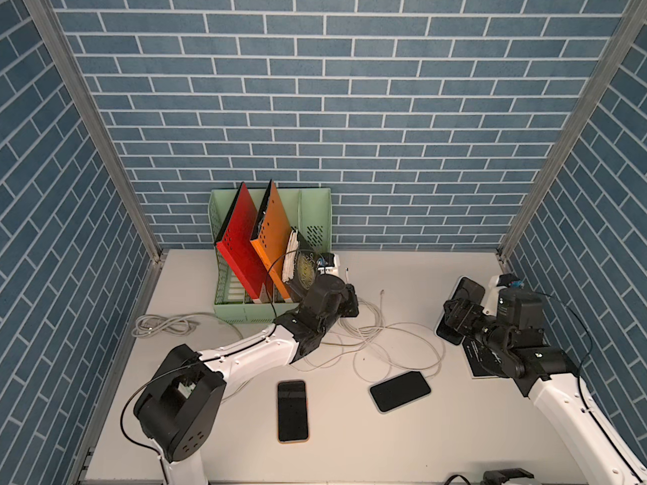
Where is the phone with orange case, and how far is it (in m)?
(291, 395), 0.891 m
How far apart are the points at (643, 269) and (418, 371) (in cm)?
52.1
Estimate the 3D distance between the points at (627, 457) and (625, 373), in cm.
46.1
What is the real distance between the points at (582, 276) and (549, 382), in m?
0.541
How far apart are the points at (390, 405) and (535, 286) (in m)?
0.609
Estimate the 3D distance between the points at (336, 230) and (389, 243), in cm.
19.2
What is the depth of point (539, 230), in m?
1.095
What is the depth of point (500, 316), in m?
0.627
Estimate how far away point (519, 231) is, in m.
1.193
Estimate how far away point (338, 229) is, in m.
1.203
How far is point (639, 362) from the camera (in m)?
0.757
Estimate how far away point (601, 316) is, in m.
0.856
